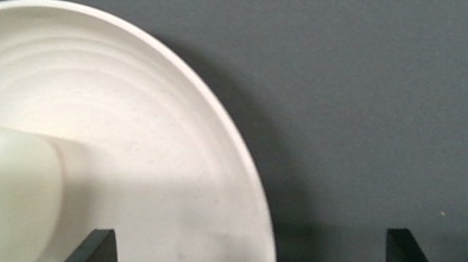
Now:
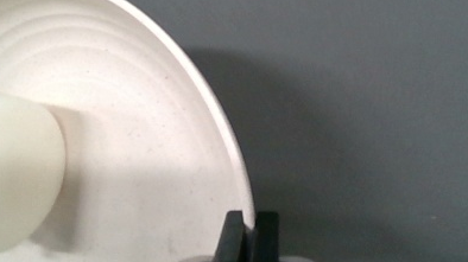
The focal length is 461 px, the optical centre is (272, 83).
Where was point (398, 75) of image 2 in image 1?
[395, 31]
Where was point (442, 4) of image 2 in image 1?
out of view
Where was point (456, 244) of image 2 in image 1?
out of view
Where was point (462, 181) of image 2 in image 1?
out of view
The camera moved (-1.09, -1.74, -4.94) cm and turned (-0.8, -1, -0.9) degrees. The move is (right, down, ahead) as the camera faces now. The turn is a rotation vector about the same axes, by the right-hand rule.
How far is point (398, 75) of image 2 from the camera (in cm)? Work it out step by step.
Same point in image 1: (395, 31)
Lens distortion: small
Without the rotation = (395, 31) rotated by (0.8, 1, 0.9) degrees = (405, 26)
Disparity in y = 26 - 75 = -49 px
Pixels from centre = 26 - 83 = -57 px
Depth = (focal length * move down - pixels from centre * move ahead) / disparity = (461 * (-1.74) - (-57) * (-4.94)) / (-49) = (-802.14 - 281.58) / (-49) = -1083.72 / (-49) = 22.1 cm
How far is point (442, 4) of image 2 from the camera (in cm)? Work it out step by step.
Same point in image 1: out of view, so can't triangulate
Depth ≈ 21.7 cm
